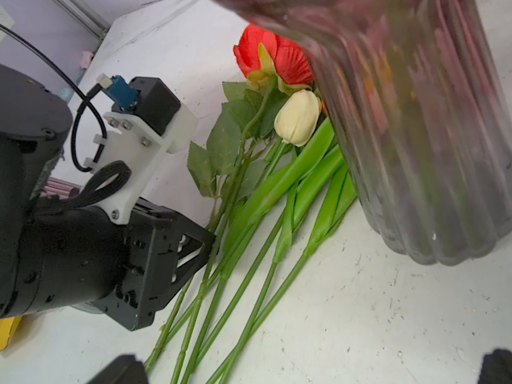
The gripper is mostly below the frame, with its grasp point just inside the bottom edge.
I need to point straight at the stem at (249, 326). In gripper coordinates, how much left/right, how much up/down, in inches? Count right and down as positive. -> (-1.9, 5.5)
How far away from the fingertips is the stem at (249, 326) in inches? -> 7.9
